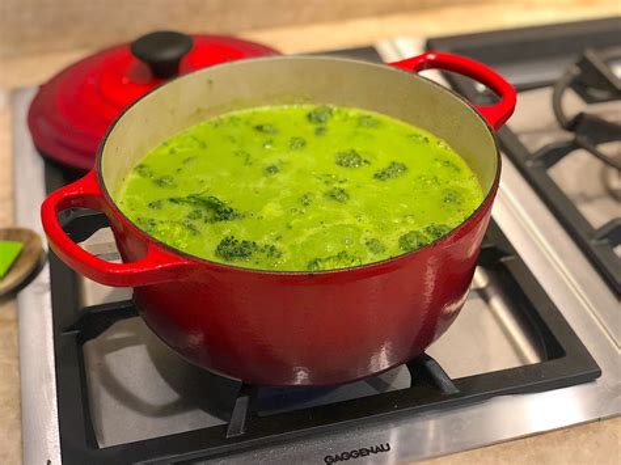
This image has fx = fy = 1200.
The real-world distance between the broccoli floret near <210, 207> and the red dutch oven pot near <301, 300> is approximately 154 millimetres.
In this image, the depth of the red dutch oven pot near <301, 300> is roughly 727 millimetres.
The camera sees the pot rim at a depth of 712 millimetres.
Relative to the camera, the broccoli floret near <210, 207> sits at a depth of 853 millimetres.
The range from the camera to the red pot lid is 1022 millimetres.
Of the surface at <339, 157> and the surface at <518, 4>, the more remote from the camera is the surface at <518, 4>.
